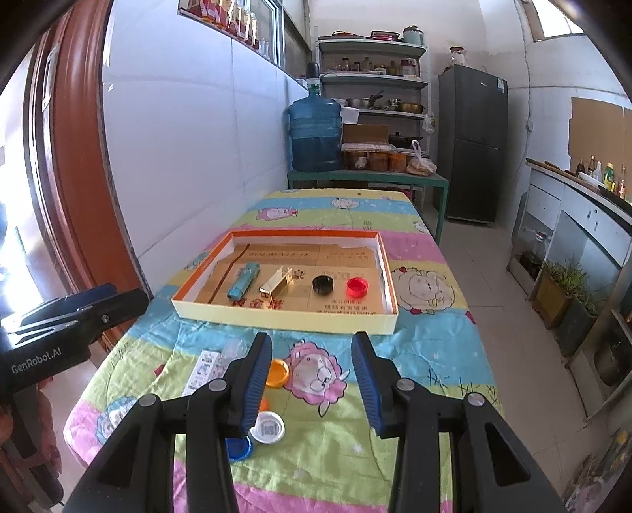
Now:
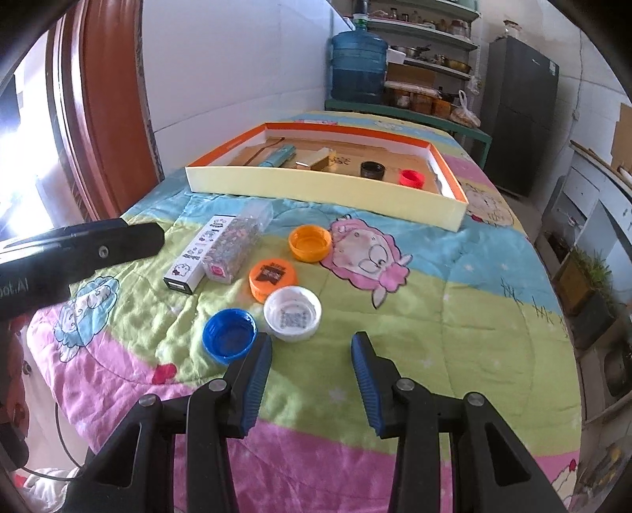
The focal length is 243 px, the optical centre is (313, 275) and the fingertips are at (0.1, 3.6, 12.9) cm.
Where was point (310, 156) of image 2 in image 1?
[270, 281]
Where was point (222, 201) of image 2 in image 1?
[206, 332]
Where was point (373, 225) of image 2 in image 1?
[321, 346]
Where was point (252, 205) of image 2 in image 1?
[230, 341]
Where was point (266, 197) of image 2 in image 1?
[240, 326]
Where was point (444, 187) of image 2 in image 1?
[386, 288]
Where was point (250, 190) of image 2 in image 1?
[226, 321]
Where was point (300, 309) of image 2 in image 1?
[272, 423]
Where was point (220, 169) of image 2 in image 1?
[200, 305]
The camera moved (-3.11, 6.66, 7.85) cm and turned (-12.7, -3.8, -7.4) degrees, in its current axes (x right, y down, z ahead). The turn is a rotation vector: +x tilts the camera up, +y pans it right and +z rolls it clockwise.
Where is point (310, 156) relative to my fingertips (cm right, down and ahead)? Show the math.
Same point in image 1: (270, 281)
Lens distortion: too large to triangulate
Depth: about 26.8 cm
Right of the camera: about -0.3 cm
Down from the camera: about -14.4 cm
Offset = (right, down, depth) - fingertips = (-0.3, -14.4, 26.8) - (0.1, 3.6, 12.9) = (-0.4, -18.0, 13.9) cm
Between the fingers? no
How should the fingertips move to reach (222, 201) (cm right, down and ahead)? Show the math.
Same point in image 1: (206, 332)
Lens distortion: too large to triangulate
Depth: about 23.0 cm
Right of the camera: about -9.4 cm
Down from the camera: about -7.7 cm
Offset = (right, down, depth) - fingertips = (-9.4, -7.7, 23.0) - (0.1, 3.6, 12.9) = (-9.5, -11.3, 10.1) cm
Between the fingers? no
